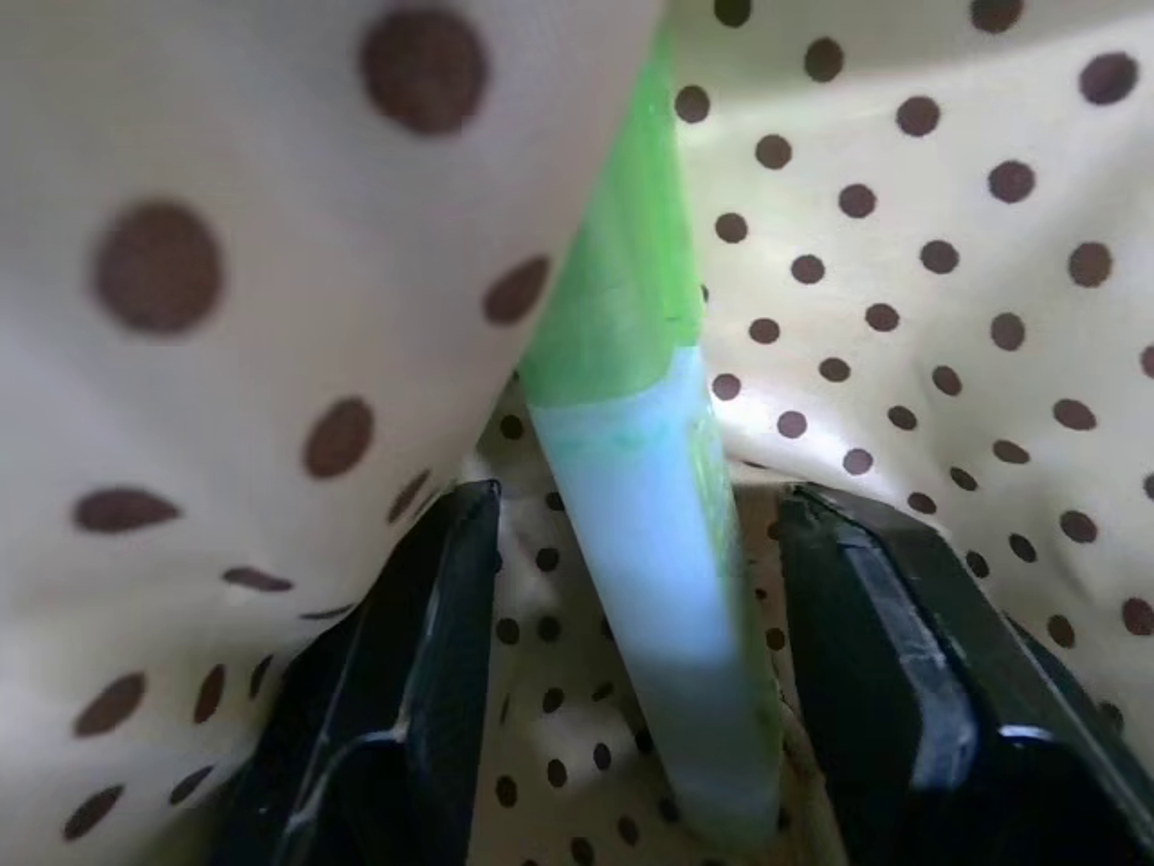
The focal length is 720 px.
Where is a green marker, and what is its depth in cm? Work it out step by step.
Pixel: (642, 469)
Opposite edges: (549, 464), (720, 436)
Apparent size = √((720 − 549)² + (464 − 436)²) = 173 px
Real size ≈ 2.1 cm
Depth = focal length × real size ÷ apparent size = 720 × 2.1 ÷ 173 = 8.7 cm
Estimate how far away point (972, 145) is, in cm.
7.1
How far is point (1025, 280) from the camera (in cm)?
7.5
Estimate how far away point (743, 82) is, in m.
0.078
